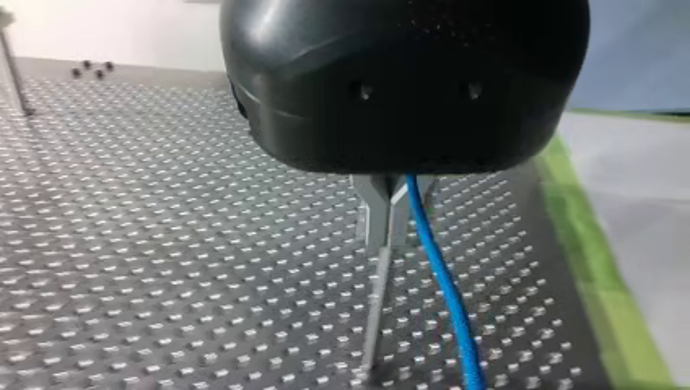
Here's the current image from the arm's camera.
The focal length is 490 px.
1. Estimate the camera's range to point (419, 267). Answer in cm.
roughly 38.5 cm
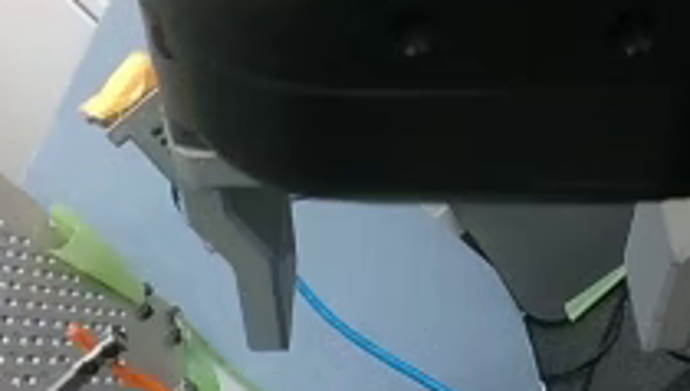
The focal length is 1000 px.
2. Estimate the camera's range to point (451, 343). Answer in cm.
roughly 111.4 cm
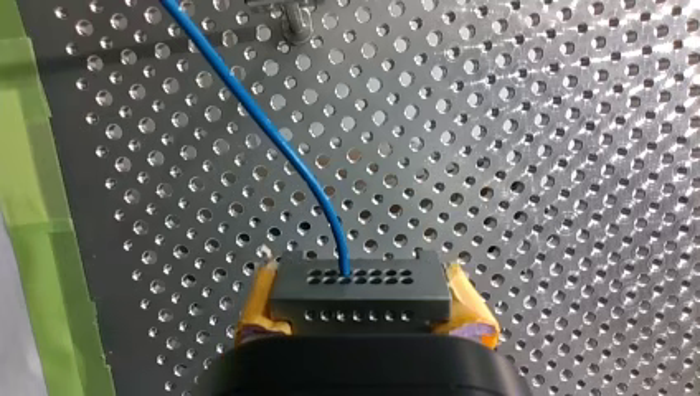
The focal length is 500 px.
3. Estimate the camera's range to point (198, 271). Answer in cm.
roughly 32.2 cm
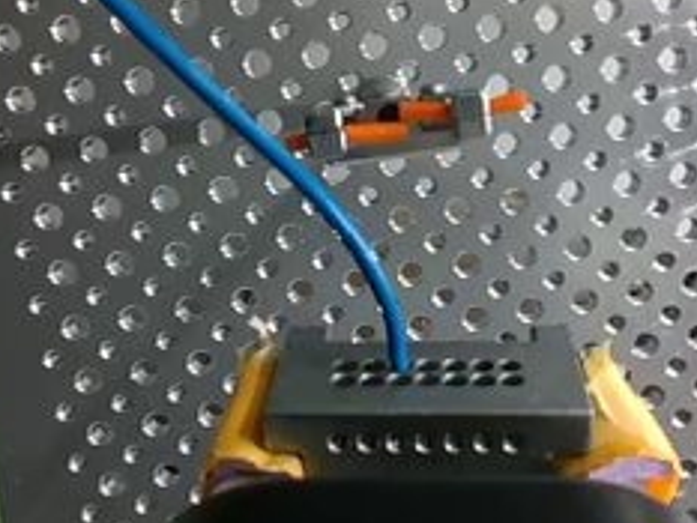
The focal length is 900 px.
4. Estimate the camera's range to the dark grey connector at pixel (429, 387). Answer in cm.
roughly 11.6 cm
